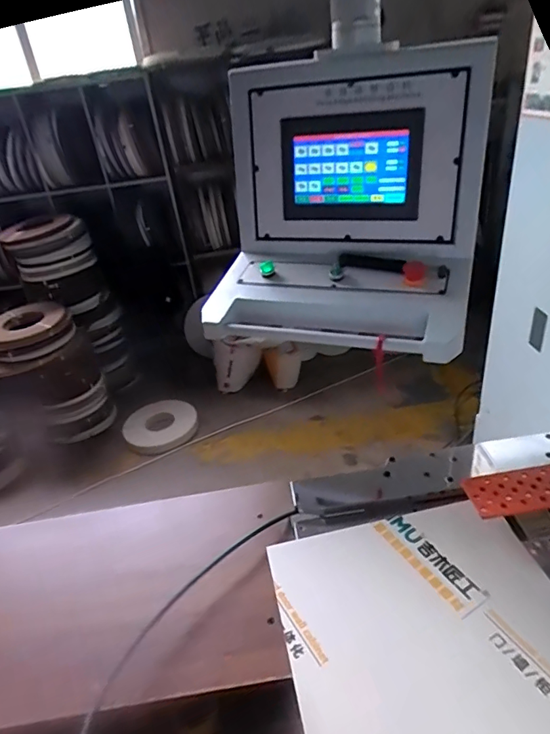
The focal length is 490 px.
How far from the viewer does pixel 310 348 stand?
106.30 inches

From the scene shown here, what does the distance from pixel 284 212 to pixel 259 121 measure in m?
0.193

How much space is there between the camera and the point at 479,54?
84.0cm

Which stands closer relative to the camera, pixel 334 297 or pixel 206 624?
pixel 206 624

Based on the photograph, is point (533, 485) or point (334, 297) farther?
point (334, 297)

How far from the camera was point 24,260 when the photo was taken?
2444mm

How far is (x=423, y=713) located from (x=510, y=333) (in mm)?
1132

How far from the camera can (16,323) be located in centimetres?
231.8

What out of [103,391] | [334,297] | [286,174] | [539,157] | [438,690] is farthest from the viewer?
[103,391]

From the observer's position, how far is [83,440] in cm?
255.8

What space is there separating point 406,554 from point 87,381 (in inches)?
79.34

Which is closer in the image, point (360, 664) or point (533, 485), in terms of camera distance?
point (360, 664)

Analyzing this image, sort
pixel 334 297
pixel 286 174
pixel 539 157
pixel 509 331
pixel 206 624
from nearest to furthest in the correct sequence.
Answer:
pixel 206 624 < pixel 334 297 < pixel 286 174 < pixel 539 157 < pixel 509 331

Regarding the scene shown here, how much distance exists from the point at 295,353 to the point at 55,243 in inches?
52.82

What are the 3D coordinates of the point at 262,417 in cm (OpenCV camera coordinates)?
(-6.8, 26.5, 257.4)

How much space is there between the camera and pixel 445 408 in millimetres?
2444

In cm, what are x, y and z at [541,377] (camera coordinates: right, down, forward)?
(78.1, 3.0, 143.0)

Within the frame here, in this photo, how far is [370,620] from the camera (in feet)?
2.179

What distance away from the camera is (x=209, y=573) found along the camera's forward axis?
0.740 m

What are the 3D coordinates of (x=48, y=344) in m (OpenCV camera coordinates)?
(-1.066, -0.106, 2.291)

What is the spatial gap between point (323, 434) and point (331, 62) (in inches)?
68.09

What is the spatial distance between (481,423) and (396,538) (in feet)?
2.979

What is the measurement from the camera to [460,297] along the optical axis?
875mm
